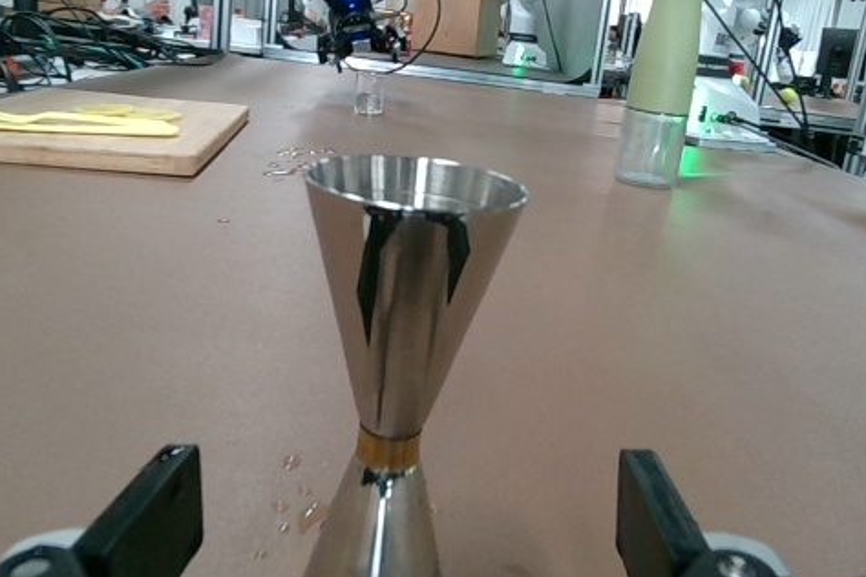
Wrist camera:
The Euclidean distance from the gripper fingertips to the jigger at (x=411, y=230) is 6.4 centimeters.
